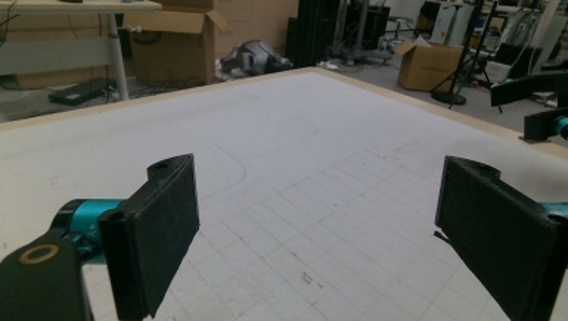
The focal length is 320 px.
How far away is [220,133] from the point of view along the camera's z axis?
0.38m

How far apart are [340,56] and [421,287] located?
342.4 cm

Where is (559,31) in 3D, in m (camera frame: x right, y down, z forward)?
(2.383, -1.116, 2.717)

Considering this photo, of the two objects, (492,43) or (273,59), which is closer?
(273,59)

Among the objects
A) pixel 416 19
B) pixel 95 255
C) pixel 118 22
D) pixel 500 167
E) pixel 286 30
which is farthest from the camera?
pixel 416 19

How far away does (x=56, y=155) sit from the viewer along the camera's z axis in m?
0.30

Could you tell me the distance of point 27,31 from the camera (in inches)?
66.82

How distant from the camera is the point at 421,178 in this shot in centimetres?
32.6

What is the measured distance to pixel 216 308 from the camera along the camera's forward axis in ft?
0.60

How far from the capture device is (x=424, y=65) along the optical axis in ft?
8.39

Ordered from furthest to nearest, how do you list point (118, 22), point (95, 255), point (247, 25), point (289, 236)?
1. point (247, 25)
2. point (118, 22)
3. point (289, 236)
4. point (95, 255)

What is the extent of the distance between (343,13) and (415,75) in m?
1.33

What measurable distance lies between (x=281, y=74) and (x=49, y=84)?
2044 mm

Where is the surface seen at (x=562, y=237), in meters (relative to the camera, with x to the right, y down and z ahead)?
(0.053, 0.015, 0.061)

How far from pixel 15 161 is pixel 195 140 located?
0.16 meters

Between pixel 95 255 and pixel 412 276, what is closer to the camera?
pixel 95 255

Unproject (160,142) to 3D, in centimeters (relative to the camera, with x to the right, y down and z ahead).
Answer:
(-13.4, -2.0, 34.6)

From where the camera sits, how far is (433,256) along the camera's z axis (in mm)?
233

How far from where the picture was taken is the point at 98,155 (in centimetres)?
31.2

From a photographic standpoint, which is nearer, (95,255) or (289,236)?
(95,255)

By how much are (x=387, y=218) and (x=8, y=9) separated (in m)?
1.46

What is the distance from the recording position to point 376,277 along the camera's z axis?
0.693 feet

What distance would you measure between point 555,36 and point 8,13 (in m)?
3.75
